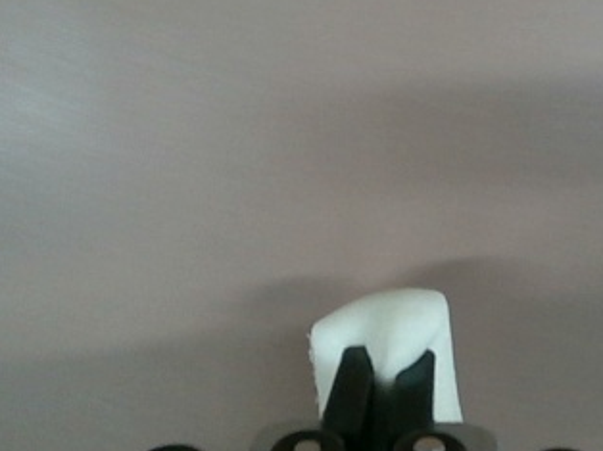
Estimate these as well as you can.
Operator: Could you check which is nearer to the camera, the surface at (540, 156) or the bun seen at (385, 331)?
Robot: the bun seen at (385, 331)
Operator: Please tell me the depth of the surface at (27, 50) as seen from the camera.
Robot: 20.1 centimeters
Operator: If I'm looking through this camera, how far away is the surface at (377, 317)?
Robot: 16.8 centimeters
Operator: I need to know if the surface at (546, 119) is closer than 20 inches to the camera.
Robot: yes
